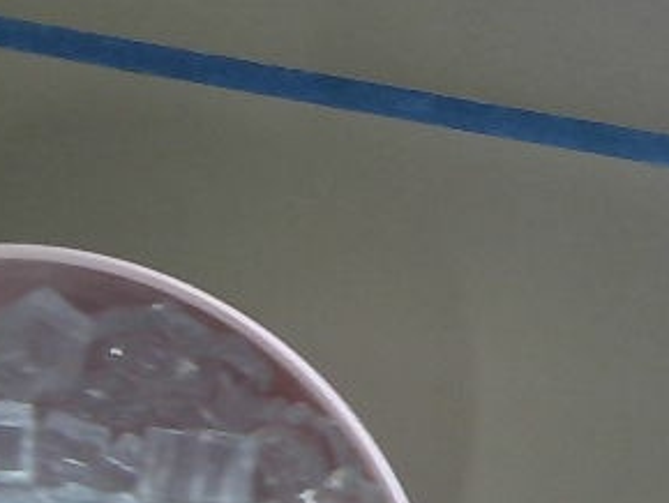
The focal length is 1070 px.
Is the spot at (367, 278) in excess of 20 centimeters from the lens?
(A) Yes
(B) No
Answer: (A)
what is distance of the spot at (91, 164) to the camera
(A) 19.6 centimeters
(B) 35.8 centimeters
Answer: (B)
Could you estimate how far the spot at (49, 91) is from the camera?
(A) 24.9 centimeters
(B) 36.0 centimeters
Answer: (B)
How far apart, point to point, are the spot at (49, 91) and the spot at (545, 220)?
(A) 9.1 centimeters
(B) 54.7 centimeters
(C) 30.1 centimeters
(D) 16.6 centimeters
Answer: (D)
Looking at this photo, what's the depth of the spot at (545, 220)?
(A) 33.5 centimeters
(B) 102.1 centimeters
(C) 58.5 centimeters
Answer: (A)
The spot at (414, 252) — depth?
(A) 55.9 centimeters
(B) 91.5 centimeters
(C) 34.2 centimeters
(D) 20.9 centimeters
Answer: (C)
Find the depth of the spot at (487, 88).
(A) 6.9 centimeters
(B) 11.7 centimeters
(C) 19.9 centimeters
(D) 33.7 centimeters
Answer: (D)
